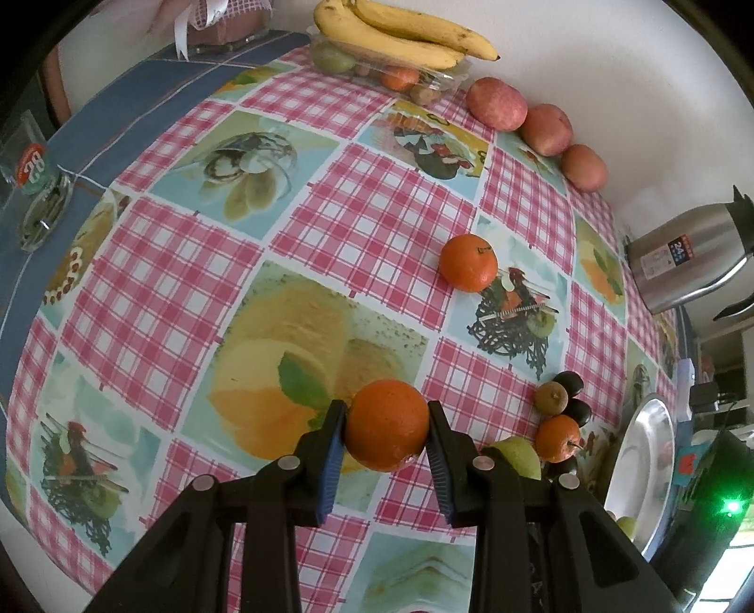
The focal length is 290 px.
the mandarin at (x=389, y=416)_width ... 2.9cm
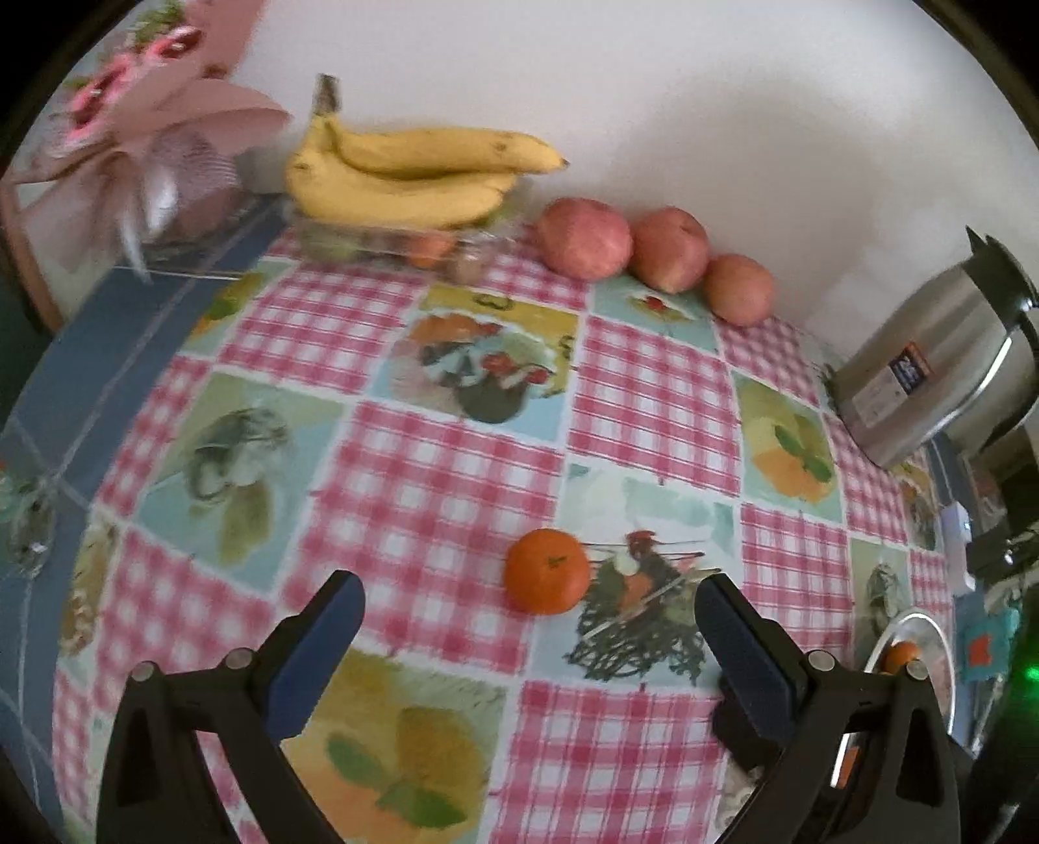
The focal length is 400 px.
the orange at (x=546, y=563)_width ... 3.8cm
